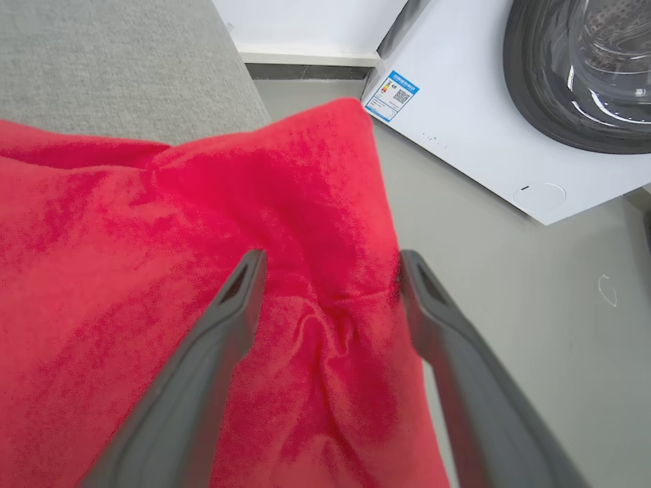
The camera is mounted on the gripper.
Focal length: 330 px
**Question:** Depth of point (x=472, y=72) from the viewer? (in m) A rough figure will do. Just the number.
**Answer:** 0.51

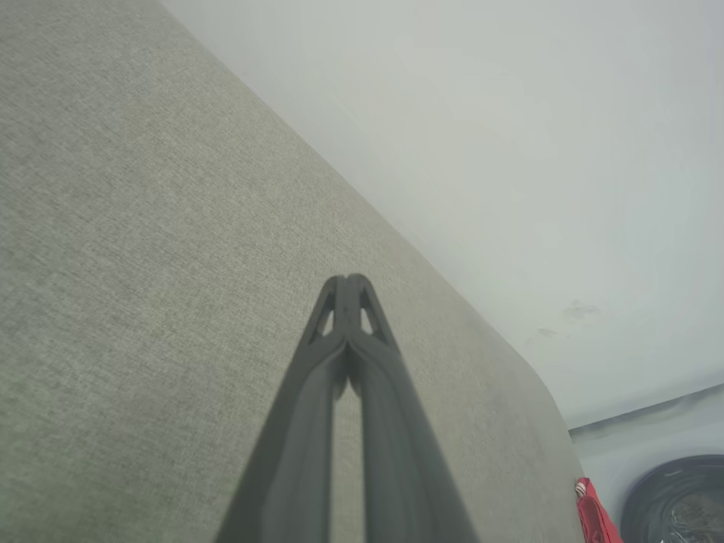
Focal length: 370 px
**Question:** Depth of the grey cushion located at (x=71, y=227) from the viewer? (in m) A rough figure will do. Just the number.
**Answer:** 0.17

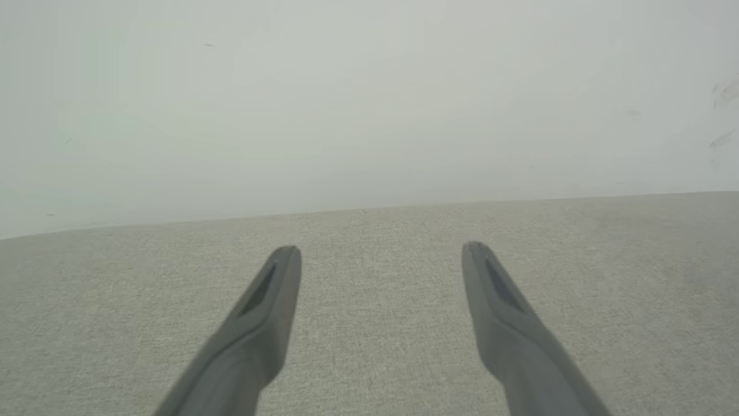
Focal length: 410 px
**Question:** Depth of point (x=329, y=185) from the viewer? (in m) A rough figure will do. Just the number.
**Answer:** 0.64

